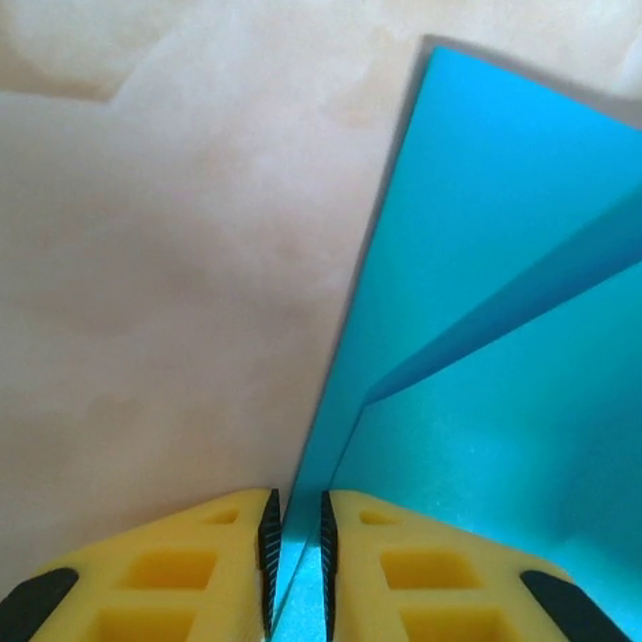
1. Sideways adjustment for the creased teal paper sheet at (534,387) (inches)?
Something like 1.7 in right.
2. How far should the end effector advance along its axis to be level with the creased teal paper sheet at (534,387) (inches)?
Approx. 0.5 in.
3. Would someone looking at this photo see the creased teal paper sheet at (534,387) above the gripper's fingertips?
Yes.
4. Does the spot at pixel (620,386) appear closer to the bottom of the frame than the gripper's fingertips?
No.
